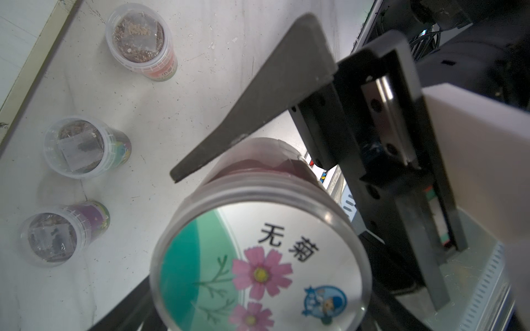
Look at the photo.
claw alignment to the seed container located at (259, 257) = Left: 0.1 centimeters / up: 3.0 centimeters.
